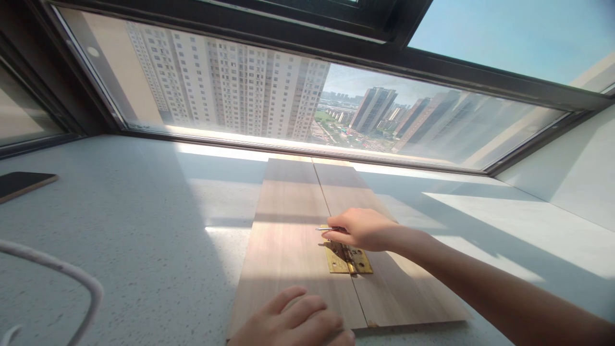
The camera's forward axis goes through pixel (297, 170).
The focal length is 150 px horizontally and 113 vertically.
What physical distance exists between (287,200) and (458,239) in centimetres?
44.0

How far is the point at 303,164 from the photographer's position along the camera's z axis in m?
0.553

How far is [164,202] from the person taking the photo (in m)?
0.325

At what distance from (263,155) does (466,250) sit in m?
0.642

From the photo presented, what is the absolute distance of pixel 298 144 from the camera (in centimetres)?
72.9

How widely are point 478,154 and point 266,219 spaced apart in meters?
1.285

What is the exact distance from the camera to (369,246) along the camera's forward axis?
0.698 ft

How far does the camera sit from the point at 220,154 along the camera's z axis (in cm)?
54.8

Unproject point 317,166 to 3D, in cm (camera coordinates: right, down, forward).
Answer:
(7.2, -1.9, 54.6)

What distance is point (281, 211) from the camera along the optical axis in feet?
1.098

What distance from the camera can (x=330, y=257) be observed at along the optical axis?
25.5 cm

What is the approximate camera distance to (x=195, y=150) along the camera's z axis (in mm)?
550

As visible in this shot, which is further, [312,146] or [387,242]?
[312,146]

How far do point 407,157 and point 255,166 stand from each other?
2.667 ft

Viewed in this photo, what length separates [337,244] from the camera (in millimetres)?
276

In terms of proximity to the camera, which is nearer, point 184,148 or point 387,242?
point 387,242

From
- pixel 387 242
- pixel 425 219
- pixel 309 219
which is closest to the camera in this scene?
pixel 387 242

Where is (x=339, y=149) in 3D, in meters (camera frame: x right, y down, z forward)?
(0.220, -0.144, 0.781)

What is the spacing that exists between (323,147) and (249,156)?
1.261 ft

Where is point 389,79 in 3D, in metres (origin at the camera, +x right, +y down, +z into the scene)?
(0.295, -0.389, 0.480)

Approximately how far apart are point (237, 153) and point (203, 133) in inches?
8.20

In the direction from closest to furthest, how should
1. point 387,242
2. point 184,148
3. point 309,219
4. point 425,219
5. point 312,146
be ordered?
point 387,242, point 309,219, point 425,219, point 184,148, point 312,146
